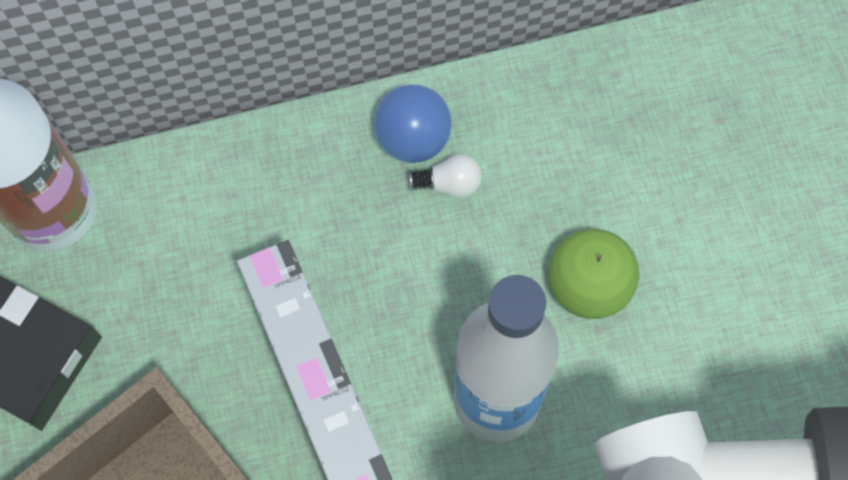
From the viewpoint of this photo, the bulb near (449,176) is 91cm away.
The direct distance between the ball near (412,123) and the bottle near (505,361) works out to 24cm.
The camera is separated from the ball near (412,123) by 90cm.
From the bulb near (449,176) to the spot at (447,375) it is 14cm.
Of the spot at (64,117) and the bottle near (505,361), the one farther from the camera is the spot at (64,117).
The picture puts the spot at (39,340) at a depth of 87cm.
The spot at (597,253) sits 86cm from the camera.
